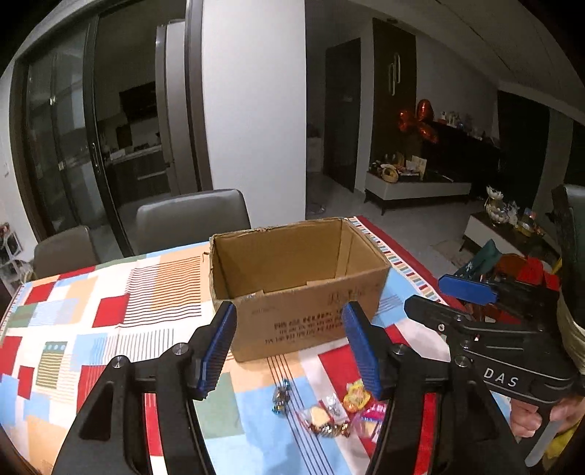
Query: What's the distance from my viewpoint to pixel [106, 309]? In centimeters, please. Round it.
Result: 38 cm.
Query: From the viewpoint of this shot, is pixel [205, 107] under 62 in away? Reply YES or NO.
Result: YES.
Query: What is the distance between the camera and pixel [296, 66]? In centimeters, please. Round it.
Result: 98 cm.
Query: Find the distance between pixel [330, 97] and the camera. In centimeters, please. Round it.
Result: 269 cm.
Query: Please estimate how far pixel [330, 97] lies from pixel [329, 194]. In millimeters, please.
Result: 1516 mm.
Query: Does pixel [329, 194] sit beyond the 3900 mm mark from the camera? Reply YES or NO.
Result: NO.
